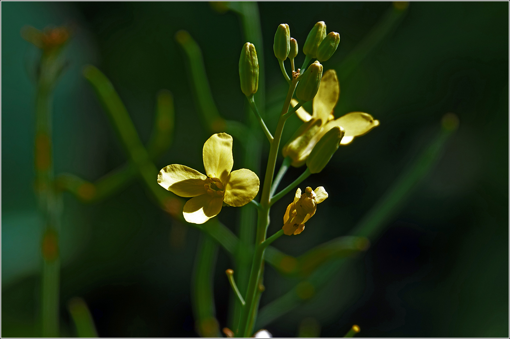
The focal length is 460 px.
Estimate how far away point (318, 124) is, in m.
0.069
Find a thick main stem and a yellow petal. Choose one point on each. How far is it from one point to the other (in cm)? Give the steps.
Thick main stem: at (263, 222), depth ≈ 6.1 cm
Yellow petal: at (326, 96), depth ≈ 7.2 cm
Offset across the image ≈ 2.1 cm
Depth offset = 7.2 - 6.1 = 1.1 cm
Total distance = √(offset across the image² + depth offset²) = √(2.1² + 1.1²) = 2.4 cm
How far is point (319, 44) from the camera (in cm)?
6.6
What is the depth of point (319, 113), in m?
0.072
